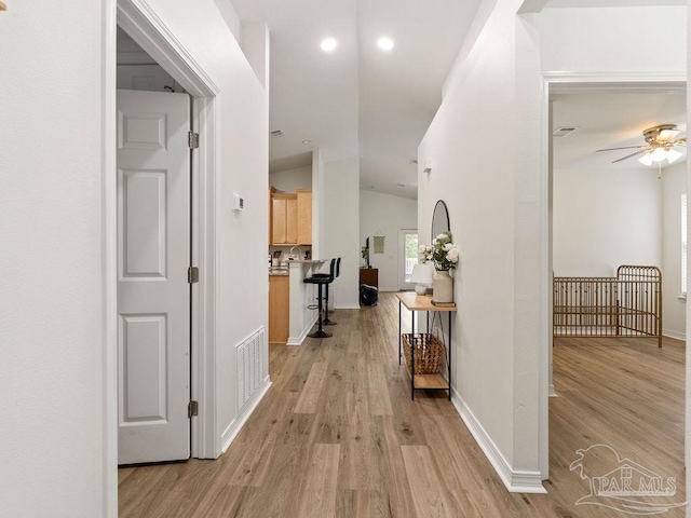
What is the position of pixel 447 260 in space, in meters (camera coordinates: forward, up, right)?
(3.04, -0.01, 0.88)

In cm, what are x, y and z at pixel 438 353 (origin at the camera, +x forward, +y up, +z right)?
(329, -88, 87)

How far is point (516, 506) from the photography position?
5.50ft

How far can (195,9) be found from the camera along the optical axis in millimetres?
1882

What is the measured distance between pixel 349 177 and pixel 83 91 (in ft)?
23.9

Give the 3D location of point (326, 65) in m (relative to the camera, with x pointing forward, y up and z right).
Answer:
(4.13, 2.28, -0.22)

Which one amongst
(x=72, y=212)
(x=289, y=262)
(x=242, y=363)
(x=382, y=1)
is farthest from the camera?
(x=289, y=262)

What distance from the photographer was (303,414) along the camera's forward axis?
2.68m

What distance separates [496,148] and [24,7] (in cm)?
208

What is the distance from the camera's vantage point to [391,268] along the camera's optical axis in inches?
468

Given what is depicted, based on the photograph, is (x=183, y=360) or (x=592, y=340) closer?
(x=183, y=360)

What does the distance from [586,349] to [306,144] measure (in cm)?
547

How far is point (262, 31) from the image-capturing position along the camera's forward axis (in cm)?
321

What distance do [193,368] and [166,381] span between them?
0.54 feet

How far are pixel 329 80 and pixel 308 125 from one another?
4.29 ft

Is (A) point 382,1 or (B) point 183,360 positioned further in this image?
(A) point 382,1

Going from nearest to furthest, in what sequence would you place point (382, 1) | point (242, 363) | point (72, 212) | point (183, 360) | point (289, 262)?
point (72, 212), point (183, 360), point (242, 363), point (382, 1), point (289, 262)

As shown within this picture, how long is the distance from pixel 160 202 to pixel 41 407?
1347 millimetres

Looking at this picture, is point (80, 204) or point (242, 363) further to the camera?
point (242, 363)

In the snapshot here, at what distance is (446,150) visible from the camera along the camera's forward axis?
3.19 m

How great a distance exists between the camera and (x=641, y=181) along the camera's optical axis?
219 inches

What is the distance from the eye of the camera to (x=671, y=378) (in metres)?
3.52

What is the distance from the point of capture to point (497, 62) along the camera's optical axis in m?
2.04
